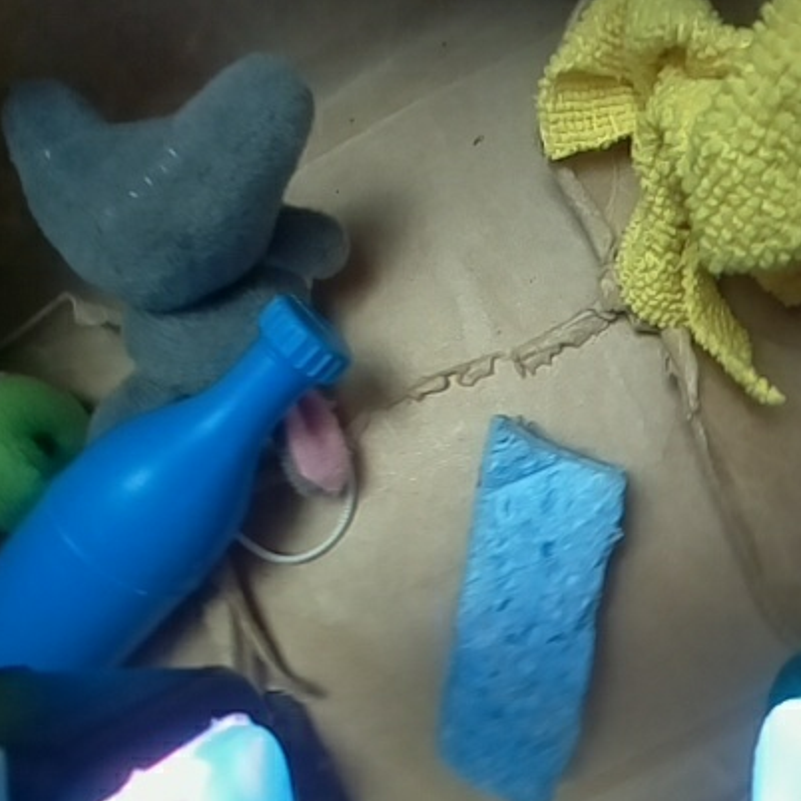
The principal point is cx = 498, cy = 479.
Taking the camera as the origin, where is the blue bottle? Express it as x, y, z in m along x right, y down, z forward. (-0.066, 0.008, 0.116)
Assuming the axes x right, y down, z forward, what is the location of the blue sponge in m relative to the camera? (0.010, 0.005, 0.121)
